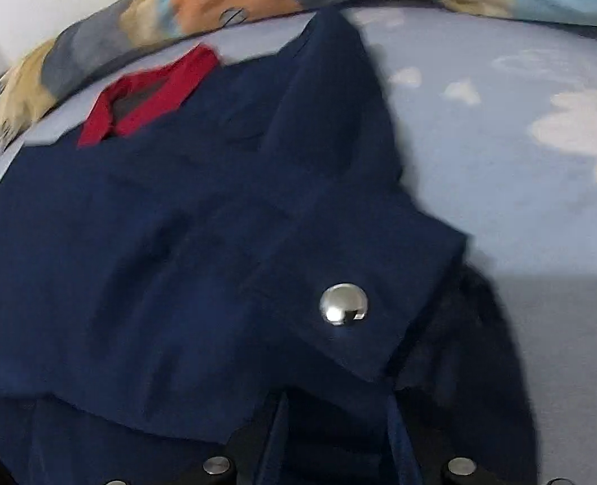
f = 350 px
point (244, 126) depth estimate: 8.7 in
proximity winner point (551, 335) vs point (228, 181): Point (551, 335)
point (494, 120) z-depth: 7.6 in
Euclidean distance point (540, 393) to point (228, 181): 6.6 in
